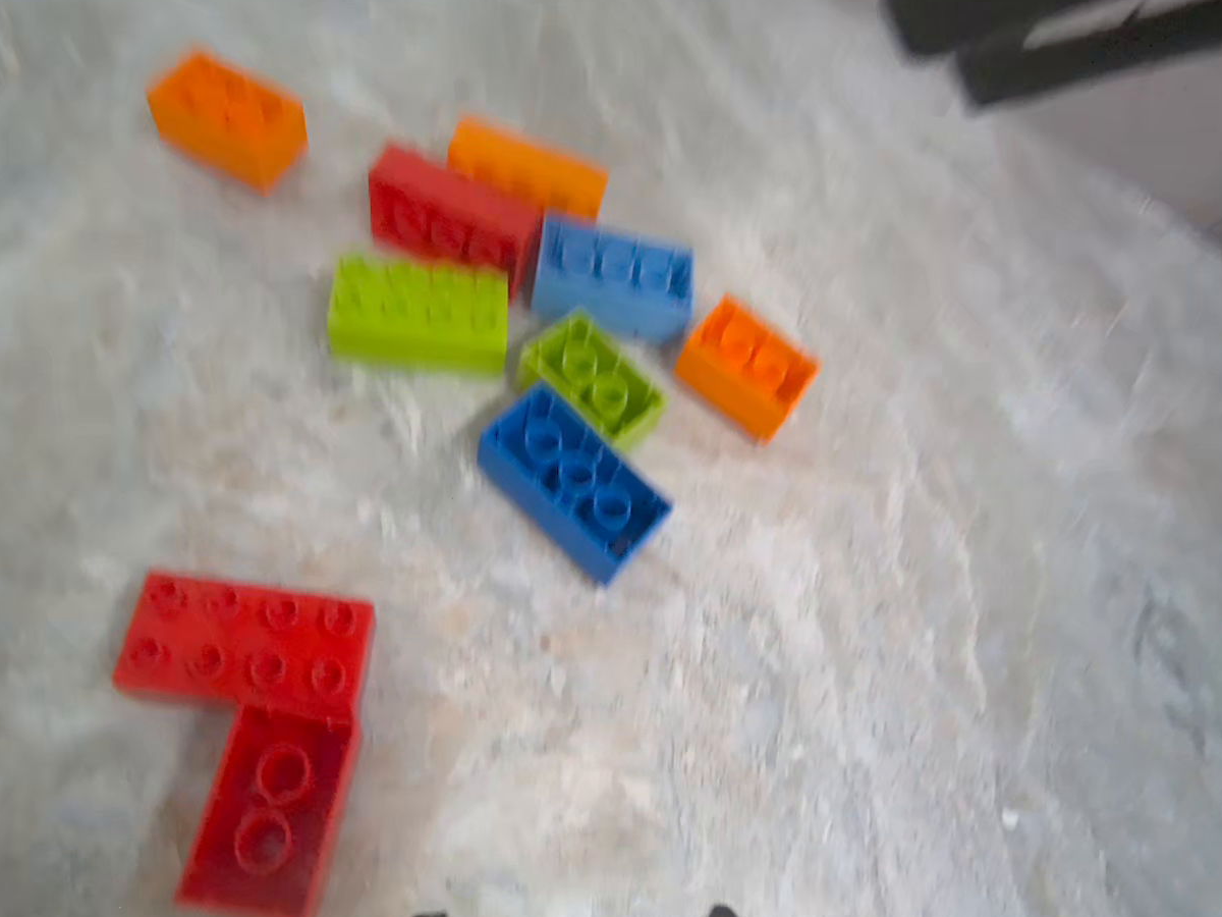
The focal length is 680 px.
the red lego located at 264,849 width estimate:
3.2 cm
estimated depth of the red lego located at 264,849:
16.9 cm
